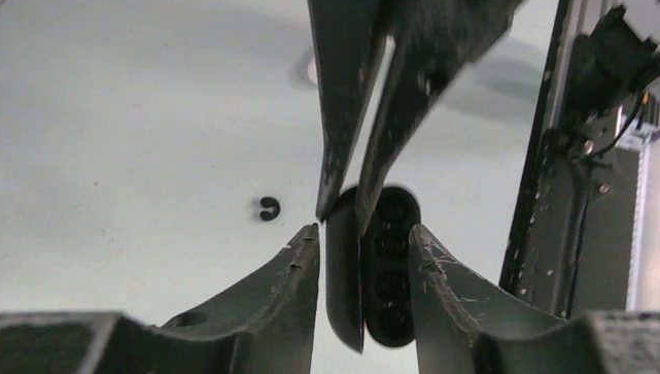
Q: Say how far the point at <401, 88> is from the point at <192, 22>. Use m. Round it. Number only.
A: 0.55
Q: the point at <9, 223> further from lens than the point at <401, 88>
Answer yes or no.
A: Yes.
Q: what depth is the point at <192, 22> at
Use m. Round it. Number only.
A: 0.60
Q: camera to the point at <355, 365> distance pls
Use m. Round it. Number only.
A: 0.44
